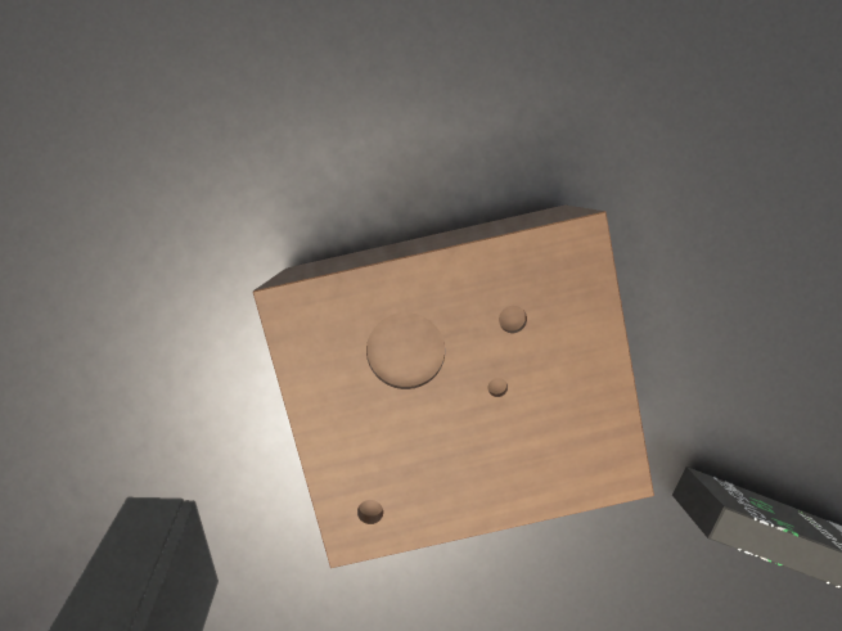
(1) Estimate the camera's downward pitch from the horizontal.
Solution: 80 deg.
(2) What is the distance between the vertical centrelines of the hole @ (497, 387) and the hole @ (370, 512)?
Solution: 7.0 cm.
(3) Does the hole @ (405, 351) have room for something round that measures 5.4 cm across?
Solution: Nope.
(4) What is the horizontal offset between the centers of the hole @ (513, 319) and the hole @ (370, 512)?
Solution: 9.4 cm.
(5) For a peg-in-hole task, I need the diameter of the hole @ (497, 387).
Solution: 0.8 cm.
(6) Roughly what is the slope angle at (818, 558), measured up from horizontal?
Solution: 0 deg.
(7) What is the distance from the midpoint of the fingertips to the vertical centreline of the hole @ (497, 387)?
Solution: 3.4 cm.
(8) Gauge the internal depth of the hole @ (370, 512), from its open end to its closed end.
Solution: 0.7 cm.
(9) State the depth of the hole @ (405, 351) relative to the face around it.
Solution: 0.4 cm.
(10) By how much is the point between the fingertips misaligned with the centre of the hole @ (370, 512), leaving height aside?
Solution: 8.6 cm.
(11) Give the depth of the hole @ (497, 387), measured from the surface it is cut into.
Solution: 0.4 cm.
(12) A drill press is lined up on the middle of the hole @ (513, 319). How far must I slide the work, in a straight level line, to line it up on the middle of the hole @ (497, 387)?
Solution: 2.7 cm.
